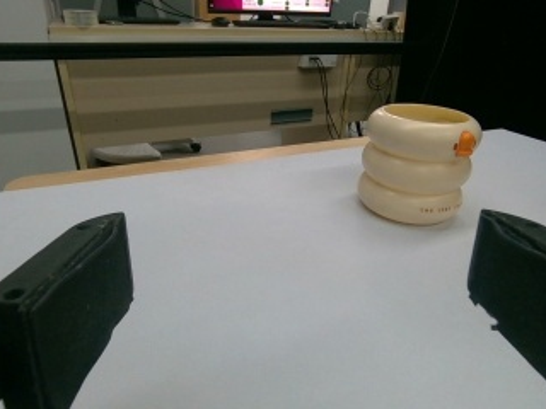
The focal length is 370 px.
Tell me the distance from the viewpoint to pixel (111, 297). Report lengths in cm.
8.0 cm

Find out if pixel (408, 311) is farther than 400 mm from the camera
No

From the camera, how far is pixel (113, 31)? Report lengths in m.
1.213 m

